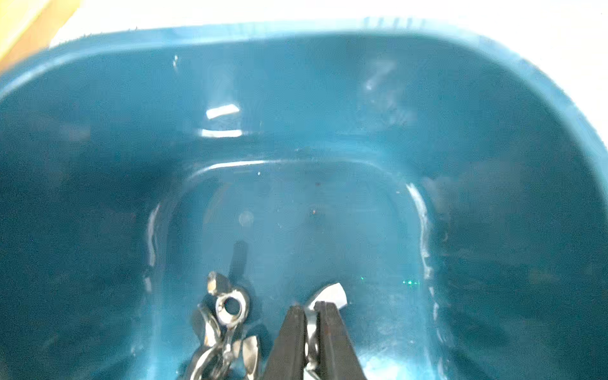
Taking depth into account, what's the distance between the spot at (x=181, y=306) and the storage box located at (x=97, y=137)? [centimeters]
8 cm.

Estimate how far from the lens the spot at (x=221, y=84) is. [centimeters]
7 cm.

From this vantage point, how far off is the storage box located at (x=97, y=137)? [centimeters]
8 cm.

Can you tell me whether the spot at (x=181, y=306) or the spot at (x=84, y=76) is closer to the camera?
The spot at (x=84, y=76).

Roughly how far is the spot at (x=212, y=337) from the spot at (x=200, y=256) in the actual scene? [centimeters]
4 cm.

The spot at (x=84, y=76) from the spot at (x=221, y=84), distance? [centimeters]
4 cm.

